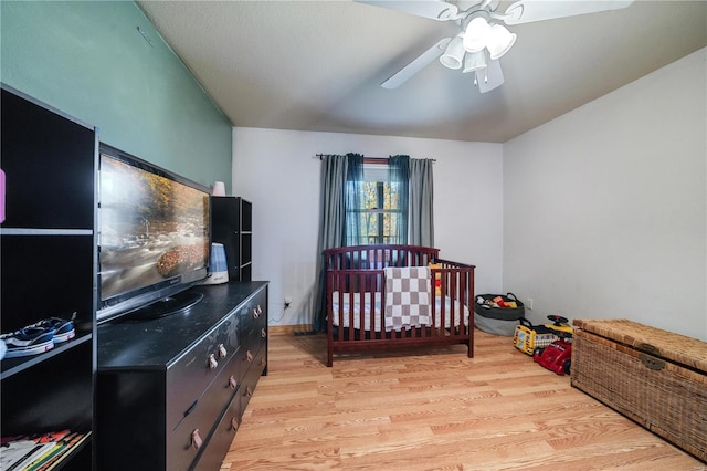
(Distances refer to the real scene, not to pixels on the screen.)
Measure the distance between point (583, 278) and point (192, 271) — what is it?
3.22 meters

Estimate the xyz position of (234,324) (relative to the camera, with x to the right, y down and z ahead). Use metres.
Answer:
(-0.62, 0.46, 1.25)

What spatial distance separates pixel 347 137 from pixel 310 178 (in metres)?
0.66

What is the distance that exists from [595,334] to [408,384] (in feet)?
4.51

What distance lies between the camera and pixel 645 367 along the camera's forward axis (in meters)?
1.41

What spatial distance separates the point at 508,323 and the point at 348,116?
278cm

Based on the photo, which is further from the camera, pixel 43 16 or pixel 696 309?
pixel 696 309

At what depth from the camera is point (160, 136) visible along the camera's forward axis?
57.6 inches

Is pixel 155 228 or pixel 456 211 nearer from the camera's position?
pixel 155 228

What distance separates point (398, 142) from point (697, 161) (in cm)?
230

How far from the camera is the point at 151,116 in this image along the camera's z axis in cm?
138

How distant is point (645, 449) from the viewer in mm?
1274

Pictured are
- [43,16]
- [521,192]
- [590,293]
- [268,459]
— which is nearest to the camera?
[43,16]

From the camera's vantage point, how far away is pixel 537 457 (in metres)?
1.22

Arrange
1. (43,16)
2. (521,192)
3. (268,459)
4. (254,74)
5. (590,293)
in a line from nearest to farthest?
(43,16), (268,459), (254,74), (590,293), (521,192)

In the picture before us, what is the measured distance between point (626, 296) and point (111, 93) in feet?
11.7

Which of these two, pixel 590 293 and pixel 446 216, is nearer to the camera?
pixel 590 293

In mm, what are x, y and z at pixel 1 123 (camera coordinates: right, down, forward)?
(-783, -250, 535)

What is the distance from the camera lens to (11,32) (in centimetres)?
74

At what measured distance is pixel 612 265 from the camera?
2.01 m

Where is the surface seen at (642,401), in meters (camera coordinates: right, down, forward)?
(1.71, 0.98, 1.42)

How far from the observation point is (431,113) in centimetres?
237

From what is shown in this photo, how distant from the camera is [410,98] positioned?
2.12 m
